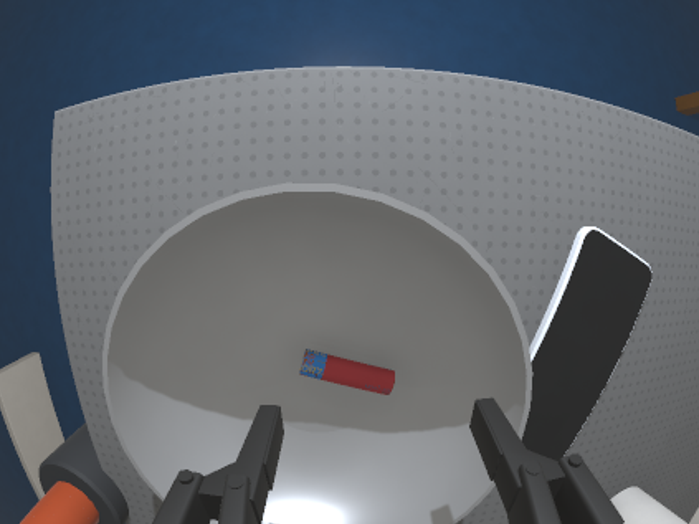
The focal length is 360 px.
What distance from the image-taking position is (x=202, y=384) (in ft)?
0.609

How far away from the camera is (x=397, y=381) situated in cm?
19.6

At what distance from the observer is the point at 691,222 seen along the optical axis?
0.194m

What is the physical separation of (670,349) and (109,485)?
1.527 ft

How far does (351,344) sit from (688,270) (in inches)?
10.71

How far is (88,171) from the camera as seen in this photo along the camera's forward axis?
0.593 feet

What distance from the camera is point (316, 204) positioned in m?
0.144

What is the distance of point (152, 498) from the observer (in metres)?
0.212

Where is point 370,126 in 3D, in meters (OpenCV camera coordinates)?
(0.012, -0.072, 0.183)

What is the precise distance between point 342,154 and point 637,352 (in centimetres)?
25.1

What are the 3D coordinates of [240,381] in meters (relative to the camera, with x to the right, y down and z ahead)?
(-0.063, 0.068, 0.194)

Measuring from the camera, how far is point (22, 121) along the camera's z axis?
34.65 inches

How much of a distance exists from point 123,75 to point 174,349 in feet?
3.750

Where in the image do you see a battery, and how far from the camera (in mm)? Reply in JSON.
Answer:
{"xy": [347, 372], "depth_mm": 181}

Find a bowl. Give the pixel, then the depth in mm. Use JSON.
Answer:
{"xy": [336, 296], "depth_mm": 189}

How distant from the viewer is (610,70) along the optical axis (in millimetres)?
914

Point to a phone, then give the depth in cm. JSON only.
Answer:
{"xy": [582, 338], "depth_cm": 19.3}
